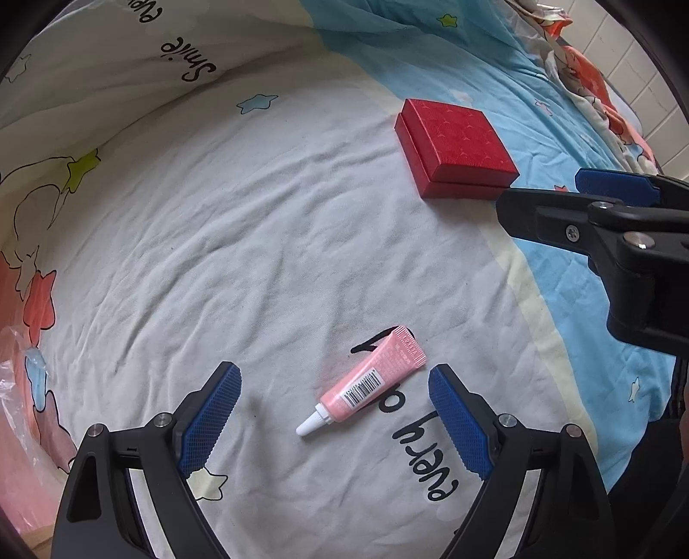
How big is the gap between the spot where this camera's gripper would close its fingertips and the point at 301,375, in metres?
0.018

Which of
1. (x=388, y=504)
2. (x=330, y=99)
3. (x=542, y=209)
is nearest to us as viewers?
(x=542, y=209)

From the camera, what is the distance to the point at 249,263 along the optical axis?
0.472 ft

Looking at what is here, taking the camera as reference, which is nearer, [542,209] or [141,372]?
[542,209]

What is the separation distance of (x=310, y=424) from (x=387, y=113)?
0.741 ft

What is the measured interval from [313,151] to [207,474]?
0.217 m

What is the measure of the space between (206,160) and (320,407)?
0.181 metres

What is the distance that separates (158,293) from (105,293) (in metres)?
0.054

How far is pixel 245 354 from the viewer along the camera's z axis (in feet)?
0.434

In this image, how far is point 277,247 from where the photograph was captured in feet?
0.481

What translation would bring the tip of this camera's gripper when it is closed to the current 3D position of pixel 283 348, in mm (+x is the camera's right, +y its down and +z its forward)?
(-26, -7, 4)

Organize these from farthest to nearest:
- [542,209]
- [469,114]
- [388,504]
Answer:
[469,114], [388,504], [542,209]

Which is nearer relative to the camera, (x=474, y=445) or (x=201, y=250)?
(x=474, y=445)

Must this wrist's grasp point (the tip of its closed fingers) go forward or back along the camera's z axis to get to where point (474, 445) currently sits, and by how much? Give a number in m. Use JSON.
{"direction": "back", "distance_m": 0.064}

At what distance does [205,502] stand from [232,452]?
47 mm

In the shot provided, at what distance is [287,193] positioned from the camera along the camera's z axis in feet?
0.509

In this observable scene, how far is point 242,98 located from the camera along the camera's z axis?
0.178m

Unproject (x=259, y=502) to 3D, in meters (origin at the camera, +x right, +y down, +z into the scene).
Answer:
(-0.042, 0.118, 0.112)

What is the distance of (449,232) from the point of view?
0.501 ft

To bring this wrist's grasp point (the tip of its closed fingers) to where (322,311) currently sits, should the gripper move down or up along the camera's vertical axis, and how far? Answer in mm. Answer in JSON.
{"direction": "up", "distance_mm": 26}

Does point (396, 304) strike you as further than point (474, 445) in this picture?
Yes

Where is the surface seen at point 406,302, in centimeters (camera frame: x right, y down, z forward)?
(4.0, 0.4, 14.2)

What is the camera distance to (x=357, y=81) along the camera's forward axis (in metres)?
0.188

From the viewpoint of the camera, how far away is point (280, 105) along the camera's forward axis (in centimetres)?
17.6

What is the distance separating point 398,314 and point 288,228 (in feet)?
0.260

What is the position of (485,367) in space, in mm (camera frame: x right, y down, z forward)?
(89, 43, 134)

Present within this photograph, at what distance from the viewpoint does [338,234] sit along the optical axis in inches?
5.88
